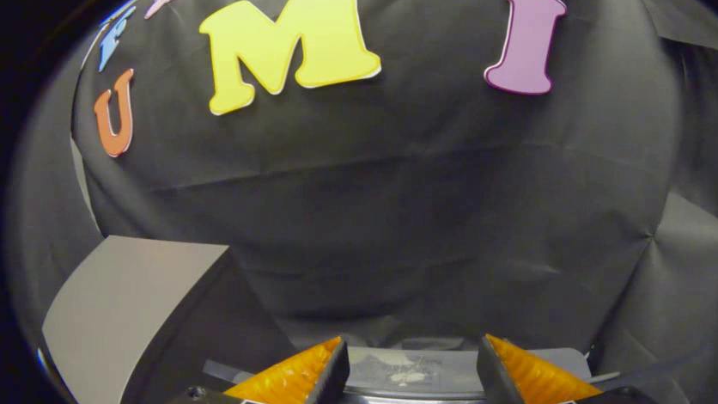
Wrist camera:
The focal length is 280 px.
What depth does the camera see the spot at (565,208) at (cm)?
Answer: 47.6cm.
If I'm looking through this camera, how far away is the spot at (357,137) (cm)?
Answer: 50.1cm.
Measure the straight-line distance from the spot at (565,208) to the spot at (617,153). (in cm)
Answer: 19.2cm.
